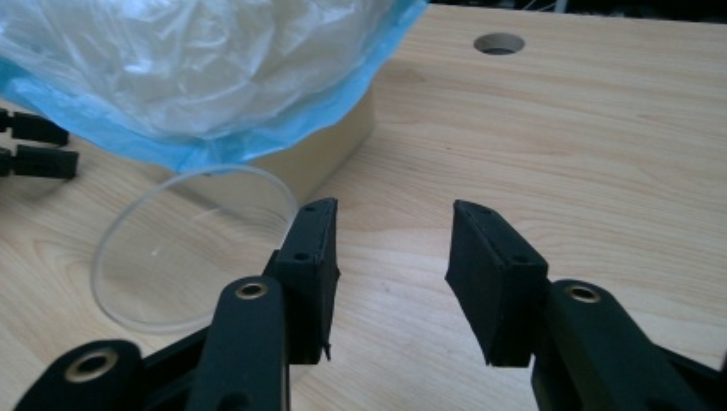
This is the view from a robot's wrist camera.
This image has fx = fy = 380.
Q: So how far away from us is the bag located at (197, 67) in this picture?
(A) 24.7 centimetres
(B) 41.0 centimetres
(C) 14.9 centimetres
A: C
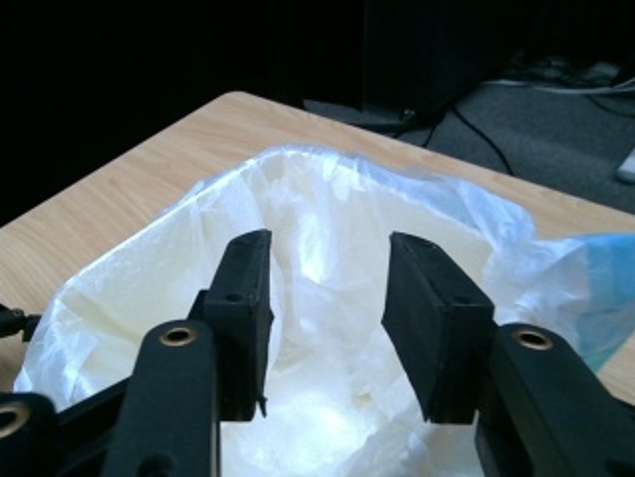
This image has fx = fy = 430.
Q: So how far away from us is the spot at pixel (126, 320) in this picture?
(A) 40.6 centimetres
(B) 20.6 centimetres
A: B
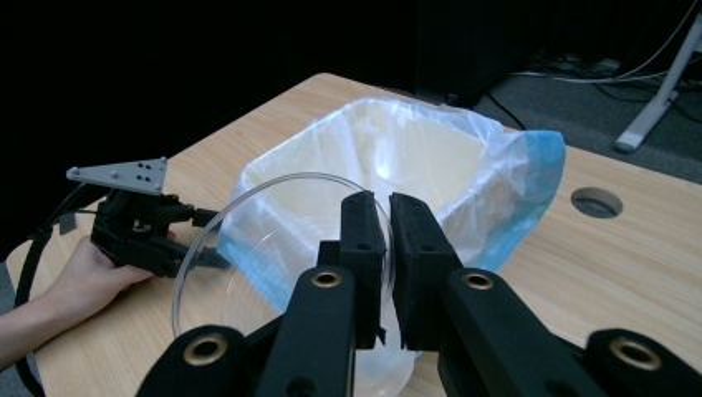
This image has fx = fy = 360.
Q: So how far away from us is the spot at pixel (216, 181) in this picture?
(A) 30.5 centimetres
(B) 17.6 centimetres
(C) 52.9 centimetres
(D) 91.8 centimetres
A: C
